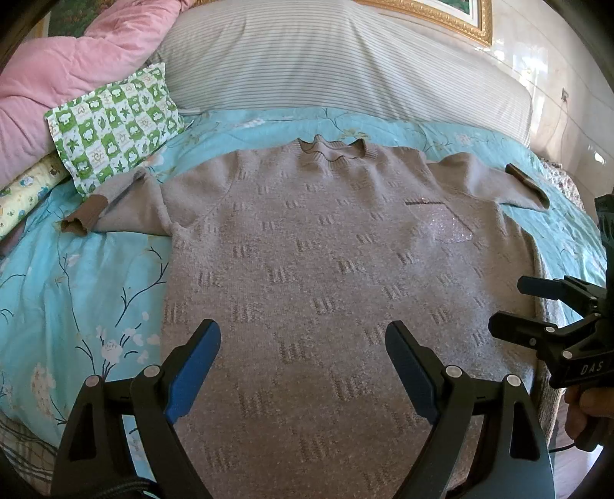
Query: Does the surface at 202,113 or the surface at 464,331 sit farther from the camera?
Result: The surface at 202,113.
Query: The large striped pillow located at 326,61: less than 810 millimetres from camera?
Result: Yes.
Query: Where in the image can you see the sweater?
Result: 326,269
Query: Which is further into the scene, the surface at 361,390 or the surface at 339,82?
Result: The surface at 339,82.
